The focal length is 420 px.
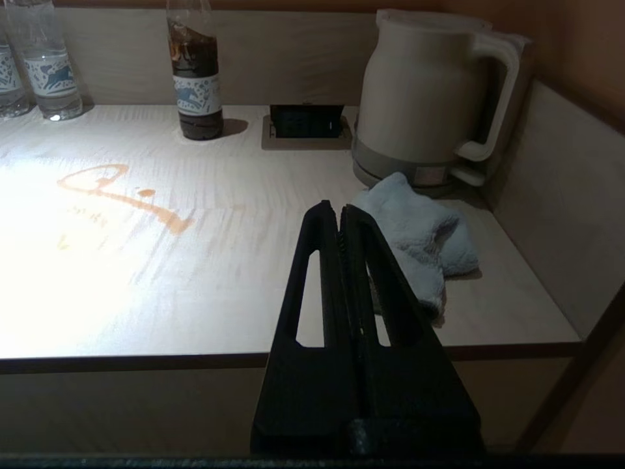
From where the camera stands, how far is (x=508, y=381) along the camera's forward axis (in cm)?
36.2

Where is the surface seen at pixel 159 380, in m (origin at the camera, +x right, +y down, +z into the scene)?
(-0.121, 0.115, 0.329)

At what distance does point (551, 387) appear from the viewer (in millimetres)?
375

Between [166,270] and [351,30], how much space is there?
491 mm

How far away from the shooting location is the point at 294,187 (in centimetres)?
52.1

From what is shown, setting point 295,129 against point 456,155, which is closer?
point 456,155

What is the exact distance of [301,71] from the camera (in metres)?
0.70

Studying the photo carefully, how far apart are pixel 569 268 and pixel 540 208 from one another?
6.5 cm

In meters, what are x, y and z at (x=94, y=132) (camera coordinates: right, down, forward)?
(-0.330, -0.154, 0.629)

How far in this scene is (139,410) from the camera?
352mm

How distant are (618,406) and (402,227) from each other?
0.738 feet

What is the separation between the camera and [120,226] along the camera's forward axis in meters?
0.45

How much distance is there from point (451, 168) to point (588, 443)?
0.974 feet

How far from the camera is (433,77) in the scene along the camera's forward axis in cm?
42.7

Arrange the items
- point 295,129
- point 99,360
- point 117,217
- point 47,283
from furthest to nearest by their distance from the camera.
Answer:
point 295,129 → point 117,217 → point 47,283 → point 99,360

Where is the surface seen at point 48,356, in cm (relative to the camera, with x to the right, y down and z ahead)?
(-19.9, 9.2, 31.1)

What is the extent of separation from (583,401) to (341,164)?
37.3 cm

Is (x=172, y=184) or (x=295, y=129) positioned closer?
(x=172, y=184)

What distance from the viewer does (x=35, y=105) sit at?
703 mm

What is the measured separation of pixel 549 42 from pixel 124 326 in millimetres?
463

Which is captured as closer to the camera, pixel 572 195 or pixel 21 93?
pixel 572 195

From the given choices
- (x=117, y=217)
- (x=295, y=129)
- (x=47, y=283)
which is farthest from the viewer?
(x=295, y=129)

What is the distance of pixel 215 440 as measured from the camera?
1.280ft
